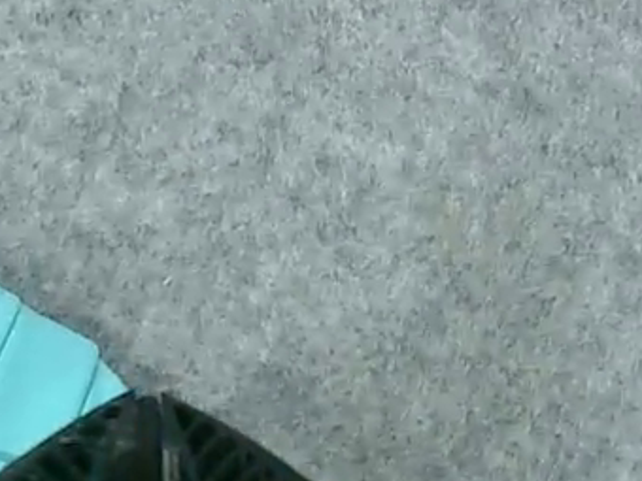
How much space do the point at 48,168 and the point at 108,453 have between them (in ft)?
0.293

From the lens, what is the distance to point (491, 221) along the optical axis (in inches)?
9.02

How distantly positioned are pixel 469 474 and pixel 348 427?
0.036 m

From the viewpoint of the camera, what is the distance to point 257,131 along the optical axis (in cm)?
20.4

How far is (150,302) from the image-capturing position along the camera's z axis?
0.189 metres

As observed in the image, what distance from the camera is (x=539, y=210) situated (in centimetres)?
23.6

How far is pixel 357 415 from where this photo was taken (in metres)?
0.208

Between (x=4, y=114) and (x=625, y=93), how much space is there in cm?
16.7

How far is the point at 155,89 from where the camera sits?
0.638ft

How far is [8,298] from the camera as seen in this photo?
0.155m

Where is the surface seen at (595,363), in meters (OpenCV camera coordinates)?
(0.073, 0.033, 0.239)

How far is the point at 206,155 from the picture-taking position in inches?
7.80

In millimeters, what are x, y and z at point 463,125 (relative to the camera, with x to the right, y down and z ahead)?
(36, -29, 228)

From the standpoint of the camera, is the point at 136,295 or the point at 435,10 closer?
the point at 136,295

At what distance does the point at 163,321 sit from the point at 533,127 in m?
0.113

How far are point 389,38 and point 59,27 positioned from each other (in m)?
0.082

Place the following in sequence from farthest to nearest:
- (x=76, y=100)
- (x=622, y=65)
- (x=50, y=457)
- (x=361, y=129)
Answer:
(x=622, y=65)
(x=361, y=129)
(x=76, y=100)
(x=50, y=457)

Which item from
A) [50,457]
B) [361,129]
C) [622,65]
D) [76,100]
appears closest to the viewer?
[50,457]

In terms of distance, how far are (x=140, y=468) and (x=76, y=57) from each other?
0.346ft

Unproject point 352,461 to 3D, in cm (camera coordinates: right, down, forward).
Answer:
(0.8, 5.3, 20.6)

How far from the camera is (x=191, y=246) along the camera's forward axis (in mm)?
195

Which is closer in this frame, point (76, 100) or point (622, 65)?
point (76, 100)

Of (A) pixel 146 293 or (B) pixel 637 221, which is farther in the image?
(B) pixel 637 221
